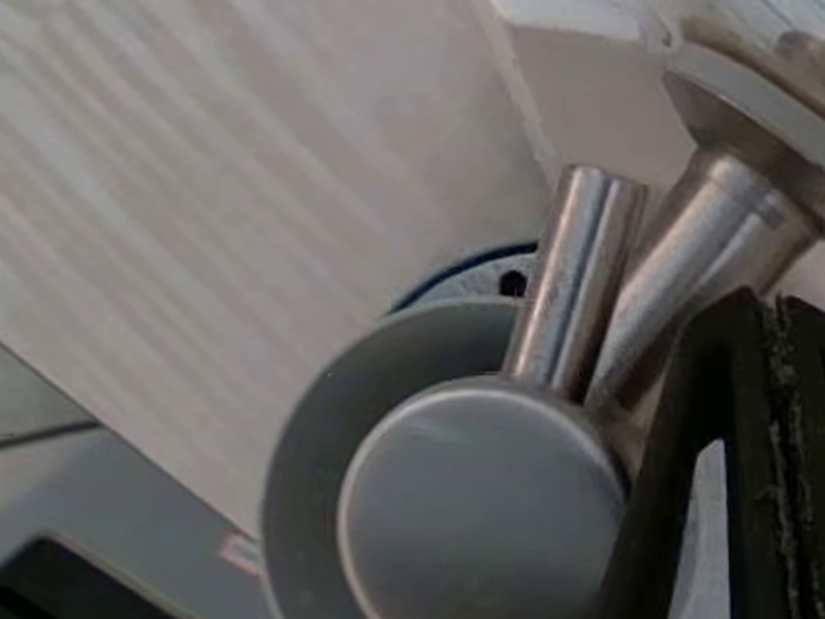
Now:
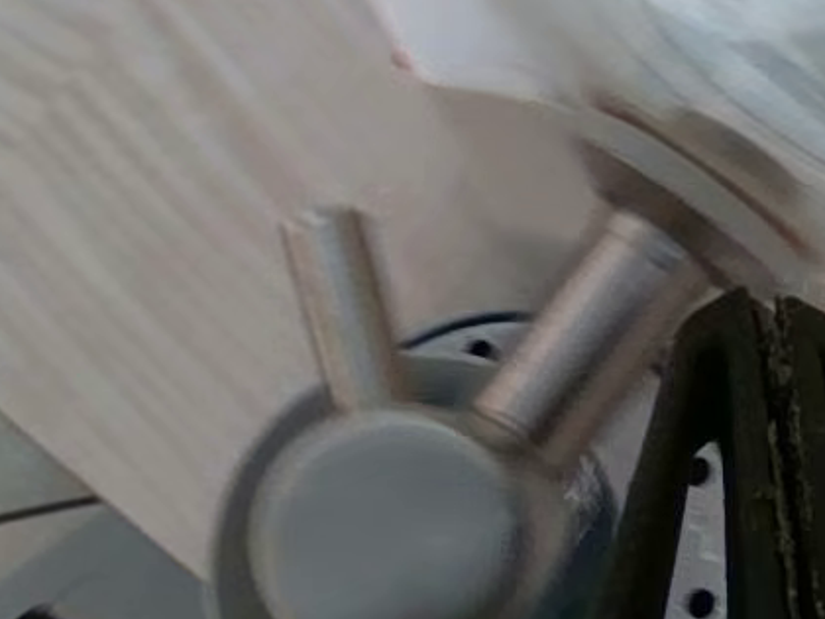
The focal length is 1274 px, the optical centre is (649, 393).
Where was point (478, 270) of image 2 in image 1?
[504, 193]
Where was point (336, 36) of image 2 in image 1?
out of view
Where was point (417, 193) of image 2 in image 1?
[435, 113]
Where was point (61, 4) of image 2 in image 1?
out of view
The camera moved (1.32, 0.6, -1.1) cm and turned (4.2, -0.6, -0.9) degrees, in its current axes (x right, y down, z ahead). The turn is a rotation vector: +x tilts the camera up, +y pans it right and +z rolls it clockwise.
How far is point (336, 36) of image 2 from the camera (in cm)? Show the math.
Match in image 1: out of view, so can't triangulate
Estimated depth ≈ 40.6 cm
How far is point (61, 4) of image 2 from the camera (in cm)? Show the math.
Match in image 1: out of view, so can't triangulate
Estimated depth ≈ 41.3 cm
